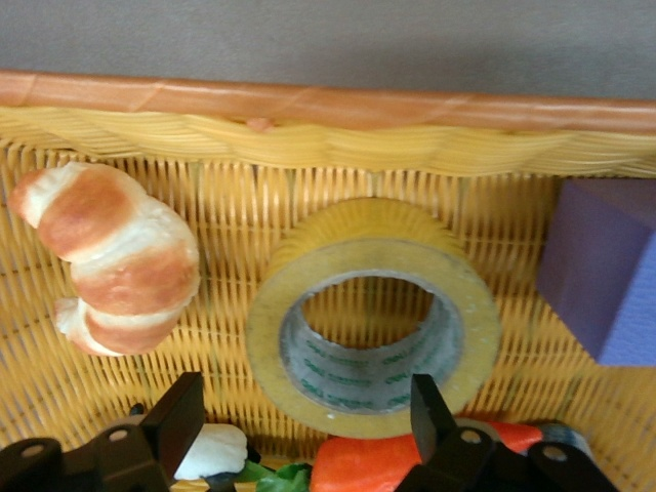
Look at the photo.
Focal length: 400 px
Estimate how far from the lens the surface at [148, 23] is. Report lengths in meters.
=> It's 0.171 m away.
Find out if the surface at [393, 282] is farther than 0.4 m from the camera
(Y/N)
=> N
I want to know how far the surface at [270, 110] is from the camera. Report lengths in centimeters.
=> About 12.6 cm.
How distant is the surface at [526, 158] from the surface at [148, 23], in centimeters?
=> Approximately 17.2 cm.
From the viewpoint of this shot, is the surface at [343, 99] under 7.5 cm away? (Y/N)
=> N
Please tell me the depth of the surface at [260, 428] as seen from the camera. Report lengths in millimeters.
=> Estimated at 270 mm.
